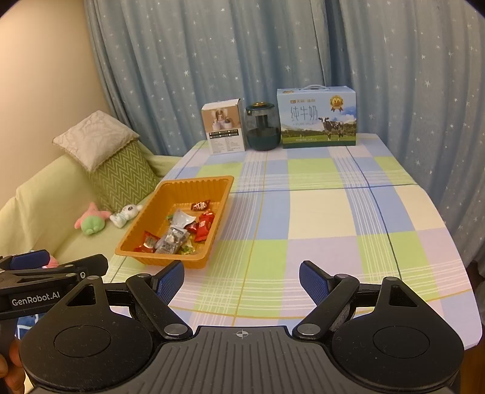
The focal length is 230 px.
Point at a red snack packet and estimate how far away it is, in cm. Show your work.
Location: (201, 205)
Endpoints: (190, 208), (209, 204)
Size in pixels = √((209 − 190)² + (208 − 204)²) = 19 px
Real size ≈ 5.1 cm
Distance = focal length × real size ÷ size in pixels = 230 × 5.1 ÷ 19 = 61.7 cm
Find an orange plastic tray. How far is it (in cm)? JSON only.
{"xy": [172, 195], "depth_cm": 62.0}
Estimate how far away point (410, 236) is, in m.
0.385
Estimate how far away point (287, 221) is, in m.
0.503
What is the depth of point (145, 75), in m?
1.176
